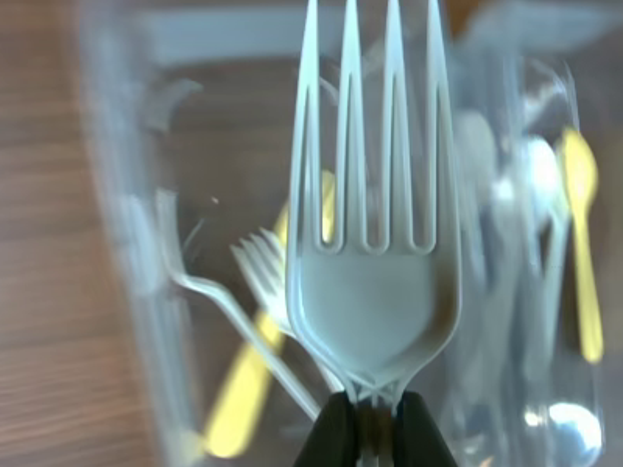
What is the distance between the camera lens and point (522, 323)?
32.1cm

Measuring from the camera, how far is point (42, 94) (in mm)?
260

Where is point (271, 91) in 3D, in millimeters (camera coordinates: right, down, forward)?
(-21, -78, 282)

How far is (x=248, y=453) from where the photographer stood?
0.933 feet

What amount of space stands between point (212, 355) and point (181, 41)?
16.5 cm

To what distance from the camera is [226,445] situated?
0.917 feet

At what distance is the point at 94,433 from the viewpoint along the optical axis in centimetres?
26.8

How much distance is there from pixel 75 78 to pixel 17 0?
0.136ft

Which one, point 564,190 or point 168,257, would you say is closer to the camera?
point 168,257

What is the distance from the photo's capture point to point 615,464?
13.52 inches

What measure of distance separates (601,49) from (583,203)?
0.114m

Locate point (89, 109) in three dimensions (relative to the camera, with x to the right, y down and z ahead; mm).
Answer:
(-107, -61, 264)

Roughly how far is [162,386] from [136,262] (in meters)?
0.066

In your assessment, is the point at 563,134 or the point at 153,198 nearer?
the point at 153,198

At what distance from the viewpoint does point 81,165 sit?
26.4 centimetres

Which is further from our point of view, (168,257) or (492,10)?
(492,10)

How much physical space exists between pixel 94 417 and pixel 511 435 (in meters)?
0.251

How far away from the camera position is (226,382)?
0.281 metres

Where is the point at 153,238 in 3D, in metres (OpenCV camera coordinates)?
(-0.080, 0.003, 0.272)

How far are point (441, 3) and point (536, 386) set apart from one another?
0.257 meters

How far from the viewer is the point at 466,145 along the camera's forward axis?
0.307 m
